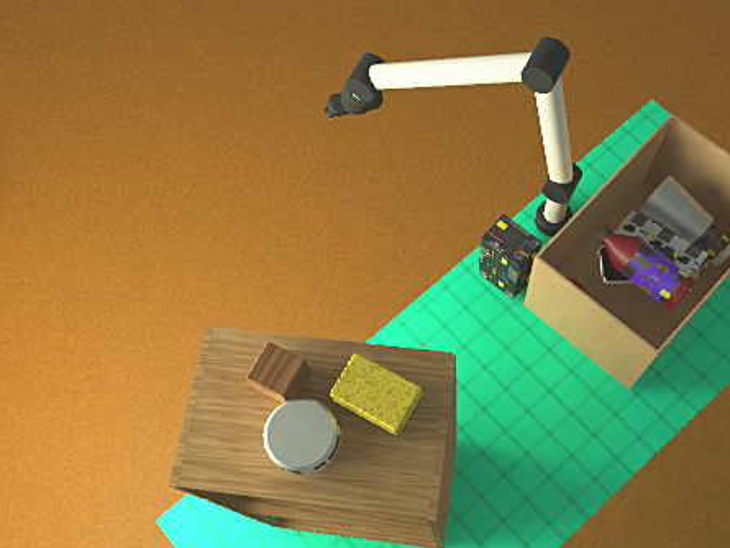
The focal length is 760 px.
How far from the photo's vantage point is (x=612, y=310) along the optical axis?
1450 mm

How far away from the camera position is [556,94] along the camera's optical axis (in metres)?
1.193

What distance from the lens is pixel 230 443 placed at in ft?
2.939

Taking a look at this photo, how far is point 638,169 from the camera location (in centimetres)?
144.5

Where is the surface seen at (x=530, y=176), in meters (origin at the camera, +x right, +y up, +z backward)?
(0.562, 0.330, -2.573)

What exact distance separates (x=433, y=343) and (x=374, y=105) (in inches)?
18.95

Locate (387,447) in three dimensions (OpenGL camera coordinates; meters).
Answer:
(0.027, -0.202, -0.872)

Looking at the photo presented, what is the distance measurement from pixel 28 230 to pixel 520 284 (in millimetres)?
1925

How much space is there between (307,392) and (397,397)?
0.393 feet

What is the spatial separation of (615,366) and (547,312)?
0.163 meters

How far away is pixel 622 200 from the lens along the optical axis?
5.006ft

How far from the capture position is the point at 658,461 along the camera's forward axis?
84.18 inches

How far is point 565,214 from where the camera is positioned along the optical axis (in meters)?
1.493

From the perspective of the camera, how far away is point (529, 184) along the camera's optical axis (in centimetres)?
256.1
